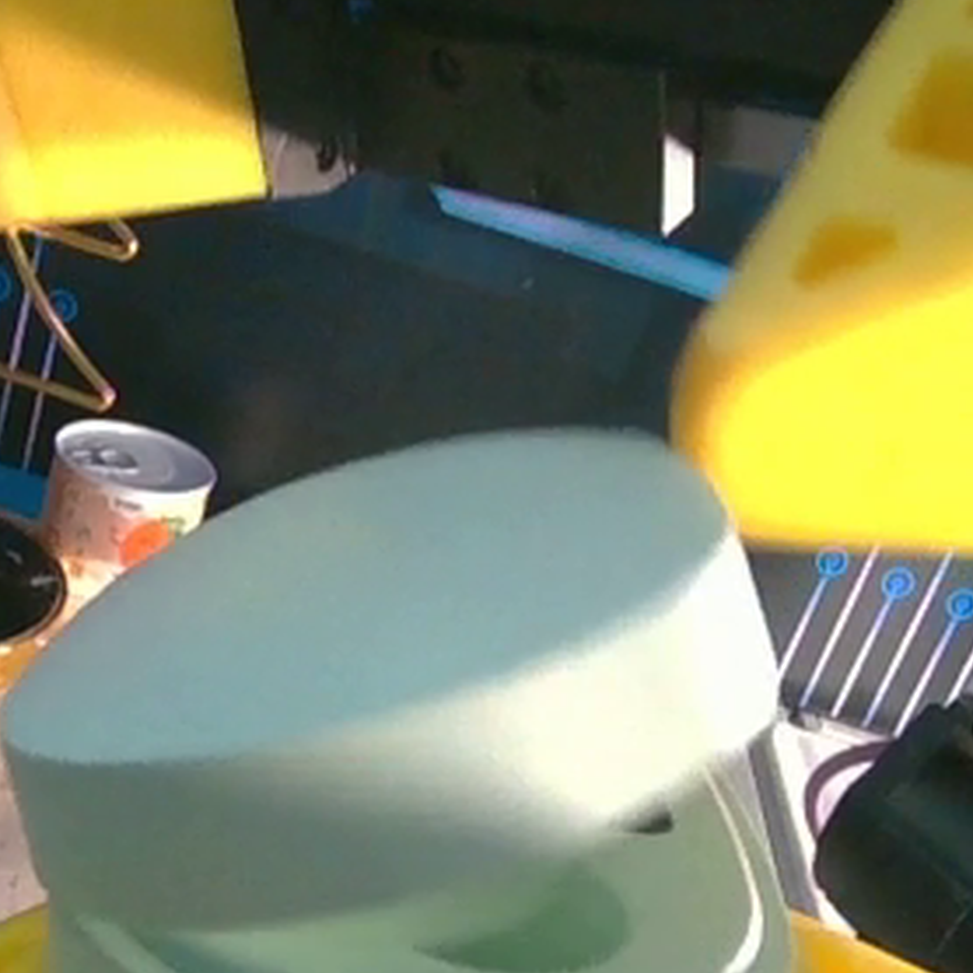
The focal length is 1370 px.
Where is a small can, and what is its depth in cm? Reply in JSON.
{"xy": [131, 488], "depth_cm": 60.2}
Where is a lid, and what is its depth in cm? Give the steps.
Pixel: (425, 670)
Edges: (11, 774), (754, 588)
Apparent span = √((754 - 11)² + (774 - 588)²) = 766 px
Physical span ≈ 4.2 cm
Distance from the camera = focal length · physical span / apparent span = 1370 · 4.2 / 766 = 7.5 cm
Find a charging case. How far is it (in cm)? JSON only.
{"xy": [418, 918], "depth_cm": 7.0}
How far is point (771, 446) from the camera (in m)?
0.09
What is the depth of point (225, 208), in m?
0.69
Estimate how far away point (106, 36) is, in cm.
15.6
